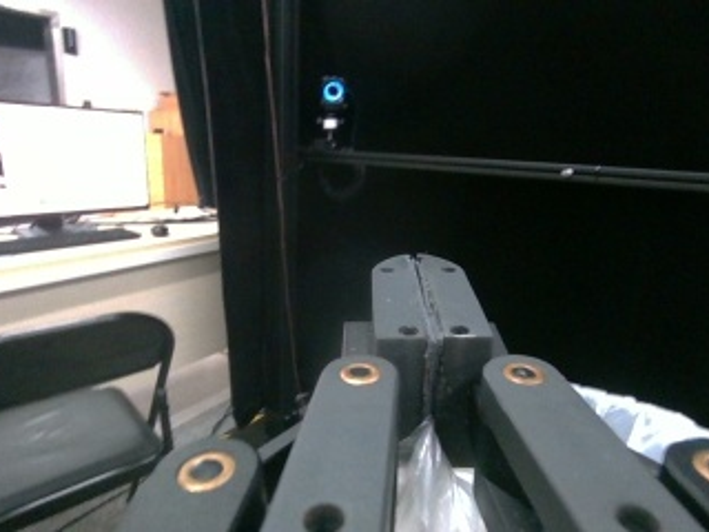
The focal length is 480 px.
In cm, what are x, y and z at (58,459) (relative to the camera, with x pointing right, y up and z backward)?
(-62.2, -40.8, -101.6)

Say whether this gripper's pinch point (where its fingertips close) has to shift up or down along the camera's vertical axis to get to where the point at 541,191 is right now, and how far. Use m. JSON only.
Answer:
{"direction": "up", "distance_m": 0.200}

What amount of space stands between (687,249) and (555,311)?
34.4cm

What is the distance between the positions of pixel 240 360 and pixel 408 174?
0.820 meters

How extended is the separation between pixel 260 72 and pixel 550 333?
3.621ft

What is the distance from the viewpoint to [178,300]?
173.1cm

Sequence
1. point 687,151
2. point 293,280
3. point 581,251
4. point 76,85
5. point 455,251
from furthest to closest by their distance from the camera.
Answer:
point 76,85 → point 293,280 → point 455,251 → point 581,251 → point 687,151

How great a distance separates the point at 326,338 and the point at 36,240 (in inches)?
38.24

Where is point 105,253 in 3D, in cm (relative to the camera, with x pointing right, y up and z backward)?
(-75.3, 3.7, -146.2)

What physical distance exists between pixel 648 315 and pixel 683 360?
0.132 m

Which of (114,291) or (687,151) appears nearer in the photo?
(687,151)

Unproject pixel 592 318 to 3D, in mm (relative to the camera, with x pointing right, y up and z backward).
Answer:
(625, -136, -1239)

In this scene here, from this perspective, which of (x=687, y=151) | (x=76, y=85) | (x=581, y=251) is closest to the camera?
(x=687, y=151)

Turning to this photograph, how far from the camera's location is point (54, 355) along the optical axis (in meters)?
0.865

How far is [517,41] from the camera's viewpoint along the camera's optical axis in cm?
119.7

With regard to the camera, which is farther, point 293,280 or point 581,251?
point 293,280

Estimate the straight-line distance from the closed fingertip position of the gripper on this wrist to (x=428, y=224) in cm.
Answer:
135.1

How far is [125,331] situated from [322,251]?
0.833 m

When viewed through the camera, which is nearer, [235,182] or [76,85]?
[235,182]

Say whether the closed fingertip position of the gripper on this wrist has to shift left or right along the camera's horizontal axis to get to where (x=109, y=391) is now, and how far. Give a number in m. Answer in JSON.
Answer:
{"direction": "left", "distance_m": 0.665}

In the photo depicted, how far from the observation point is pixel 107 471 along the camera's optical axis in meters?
1.016

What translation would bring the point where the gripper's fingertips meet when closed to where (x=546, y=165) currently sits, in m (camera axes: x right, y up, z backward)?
(0.470, 0.261, -1.083)

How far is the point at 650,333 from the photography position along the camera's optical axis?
1171 mm

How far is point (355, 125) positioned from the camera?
1.507 metres

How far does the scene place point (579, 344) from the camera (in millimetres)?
1272

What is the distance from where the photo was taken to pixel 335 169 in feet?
5.168

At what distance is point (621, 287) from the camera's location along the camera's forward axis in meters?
1.186
